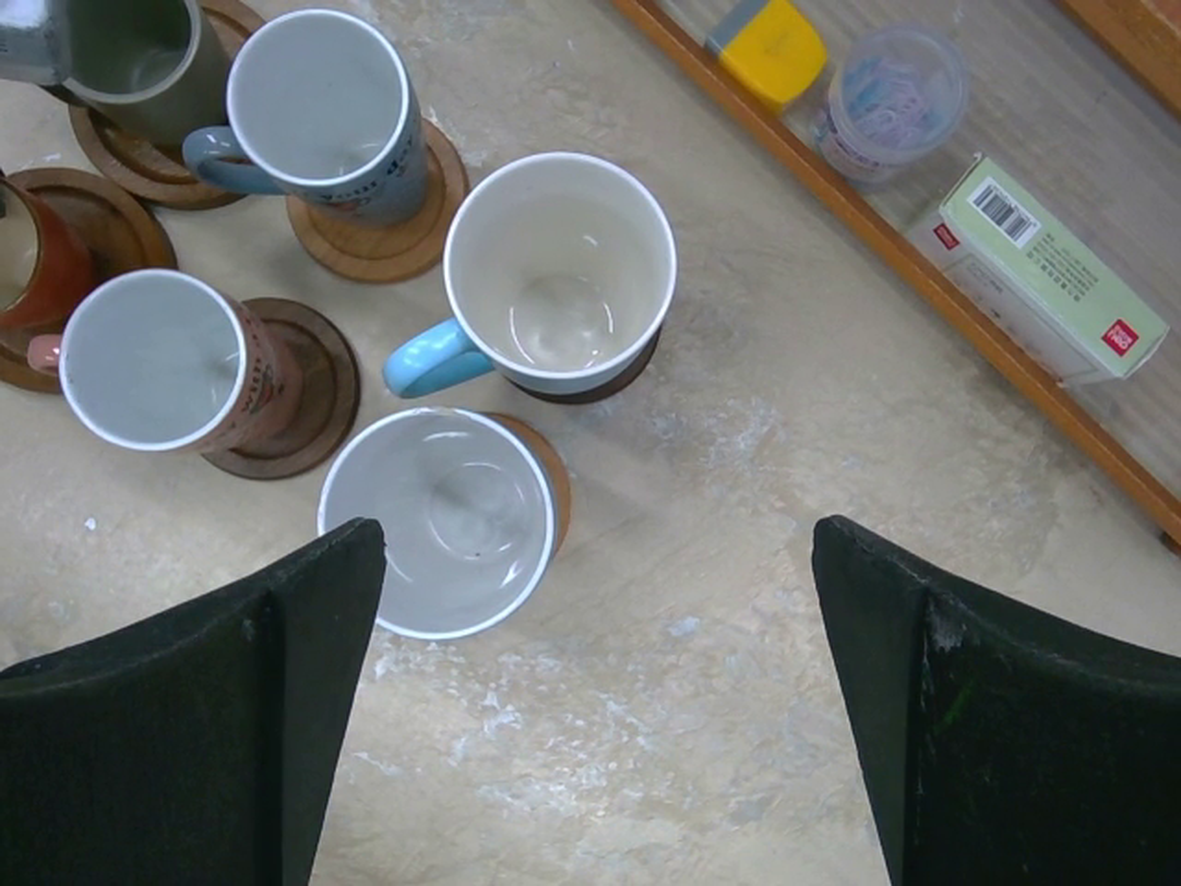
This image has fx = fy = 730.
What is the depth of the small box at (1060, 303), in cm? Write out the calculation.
True size: about 11.3 cm
Endpoints: (947, 196), (1133, 372)
Size in the image = sqrt((1133 - 947)^2 + (372 - 196)^2) = 256 px
Depth = focal length * true size / size in the image = 730 * 11.3 / 256 = 32.2 cm
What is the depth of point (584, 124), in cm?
37.2
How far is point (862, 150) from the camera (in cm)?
33.0
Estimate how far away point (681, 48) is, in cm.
34.7
